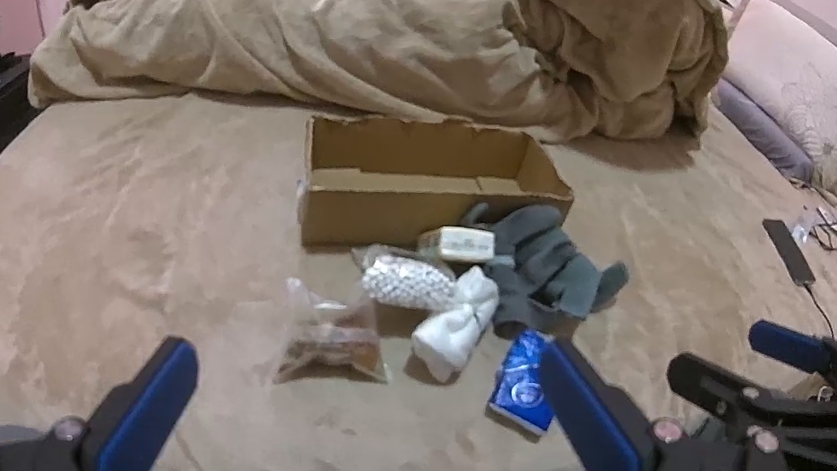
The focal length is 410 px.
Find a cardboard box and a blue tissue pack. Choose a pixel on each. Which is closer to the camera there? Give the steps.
Cardboard box: at (407, 174), depth: about 45.9 cm
Blue tissue pack: at (519, 398), depth: about 27.3 cm
Compare the depths: 27.3 < 45.9
Closer to the camera: blue tissue pack
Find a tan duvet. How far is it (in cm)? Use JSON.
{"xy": [121, 226], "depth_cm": 36.6}
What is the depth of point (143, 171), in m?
0.43
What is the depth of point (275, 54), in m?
0.52
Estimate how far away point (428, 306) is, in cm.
29.1
